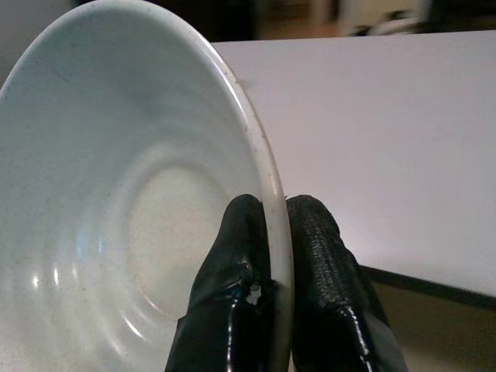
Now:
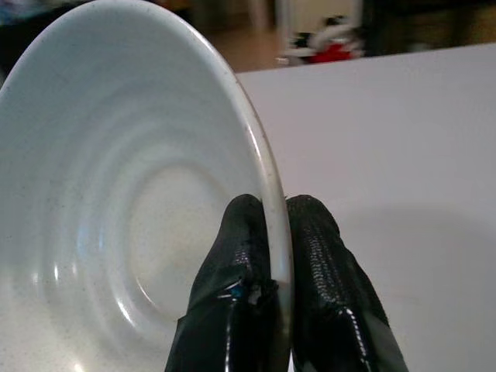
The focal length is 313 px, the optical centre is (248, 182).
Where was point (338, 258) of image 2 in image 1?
on the gripper
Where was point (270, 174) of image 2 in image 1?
moved
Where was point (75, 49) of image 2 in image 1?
moved
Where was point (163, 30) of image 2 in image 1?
on the gripper
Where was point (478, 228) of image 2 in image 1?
out of view
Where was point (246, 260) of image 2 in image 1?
on the gripper
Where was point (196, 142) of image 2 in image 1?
moved
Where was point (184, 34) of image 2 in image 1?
on the gripper
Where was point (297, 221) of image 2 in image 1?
on the gripper
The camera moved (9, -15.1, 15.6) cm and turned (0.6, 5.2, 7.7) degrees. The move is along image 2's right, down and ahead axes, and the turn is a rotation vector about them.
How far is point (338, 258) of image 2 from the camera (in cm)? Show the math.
Same point in image 1: it moves with the camera, so can't triangulate
Estimated depth ≈ 6.4 cm
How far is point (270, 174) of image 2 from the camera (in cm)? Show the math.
Same point in image 1: it moved, so can't triangulate
Estimated depth ≈ 7.0 cm
